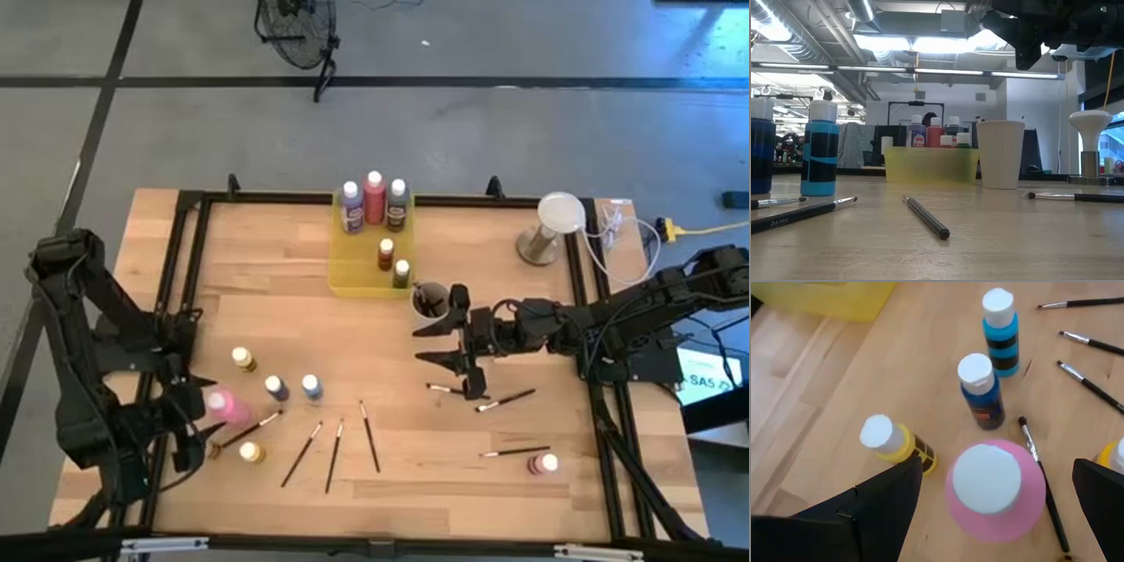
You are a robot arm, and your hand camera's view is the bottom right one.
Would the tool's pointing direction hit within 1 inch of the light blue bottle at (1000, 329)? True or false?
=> False
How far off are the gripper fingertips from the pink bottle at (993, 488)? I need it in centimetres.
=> Around 1.5 centimetres, I'd say.
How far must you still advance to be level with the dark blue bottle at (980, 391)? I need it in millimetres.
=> The dark blue bottle at (980, 391): 102 millimetres.
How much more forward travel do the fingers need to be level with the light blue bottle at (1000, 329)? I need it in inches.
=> Roughly 5.8 inches ahead of the tips.
